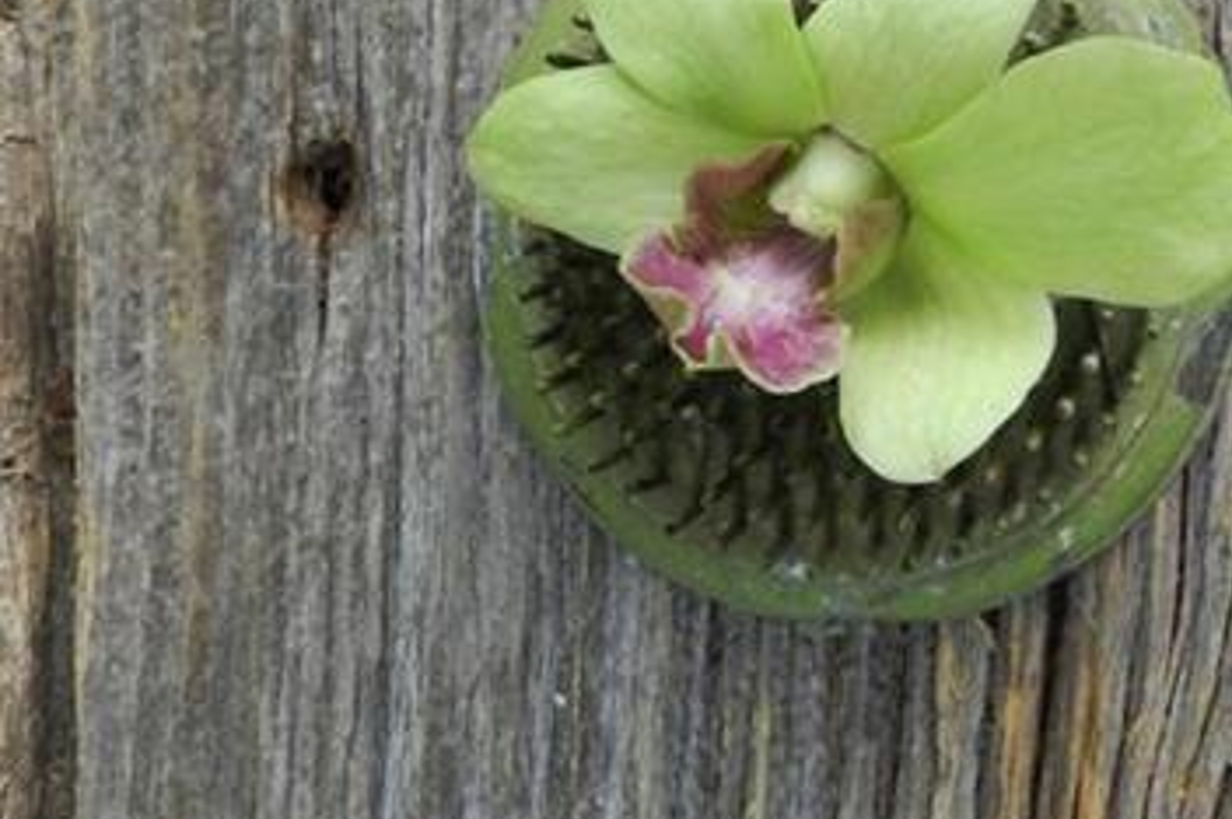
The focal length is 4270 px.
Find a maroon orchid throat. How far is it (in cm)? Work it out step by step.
Position in the image: (771, 260)
Edge pixels: (673, 344), (880, 166)
Apparent span = √((880 - 673)² + (344 - 166)²) = 273 px
Actual span ≈ 2.3 cm
Depth = focal length · actual span / apparent span = 4270 · 2.3 / 273 = 36.0 cm
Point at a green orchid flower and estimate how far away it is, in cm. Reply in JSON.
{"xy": [869, 169], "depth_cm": 37.0}
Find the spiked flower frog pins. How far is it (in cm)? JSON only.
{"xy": [862, 229], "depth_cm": 36.7}
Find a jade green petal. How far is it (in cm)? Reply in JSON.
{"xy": [1097, 176], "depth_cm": 36.2}
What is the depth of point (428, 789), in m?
0.43
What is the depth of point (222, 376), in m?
0.43
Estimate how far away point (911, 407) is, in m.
0.37
